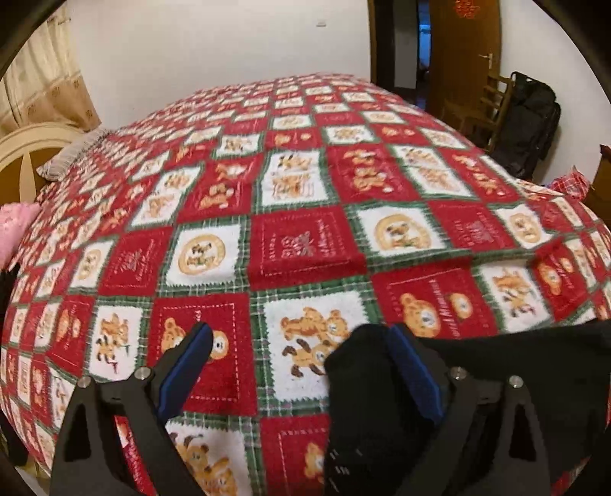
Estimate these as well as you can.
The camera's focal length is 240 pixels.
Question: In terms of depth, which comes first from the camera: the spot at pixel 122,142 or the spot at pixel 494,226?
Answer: the spot at pixel 494,226

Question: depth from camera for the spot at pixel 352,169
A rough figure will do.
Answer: approx. 28 centimetres

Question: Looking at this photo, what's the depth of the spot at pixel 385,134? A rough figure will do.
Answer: approx. 35 centimetres

